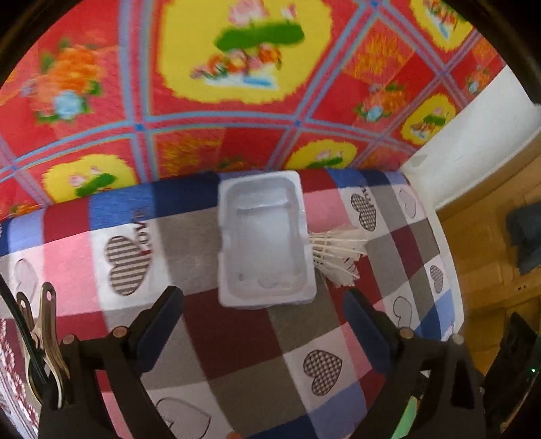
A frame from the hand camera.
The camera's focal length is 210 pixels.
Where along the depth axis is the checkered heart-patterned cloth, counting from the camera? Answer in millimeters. 161
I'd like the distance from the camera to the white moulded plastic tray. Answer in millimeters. 175
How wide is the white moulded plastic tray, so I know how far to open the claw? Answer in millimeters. 70
